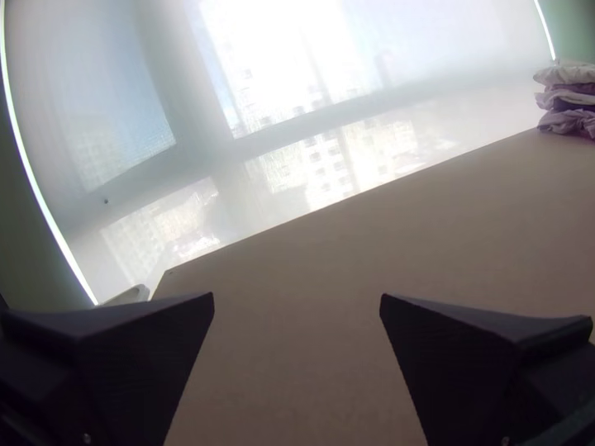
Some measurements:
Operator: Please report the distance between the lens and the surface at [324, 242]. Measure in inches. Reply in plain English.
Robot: The distance from the camera to the surface at [324, 242] is 16.1in.
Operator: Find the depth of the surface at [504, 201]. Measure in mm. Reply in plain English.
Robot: Relative to the camera, the surface at [504, 201] sits at a depth of 330mm.
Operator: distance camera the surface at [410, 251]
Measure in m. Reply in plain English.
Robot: The distance between the lens and the surface at [410, 251] is 0.317m.
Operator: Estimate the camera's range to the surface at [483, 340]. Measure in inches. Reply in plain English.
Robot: The z-distance from the camera to the surface at [483, 340] is 2.0in.
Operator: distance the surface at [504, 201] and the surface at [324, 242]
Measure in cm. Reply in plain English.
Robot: The direct distance between the surface at [504, 201] and the surface at [324, 242] works out to 27.6cm.
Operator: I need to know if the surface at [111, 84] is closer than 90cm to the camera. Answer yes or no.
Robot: yes
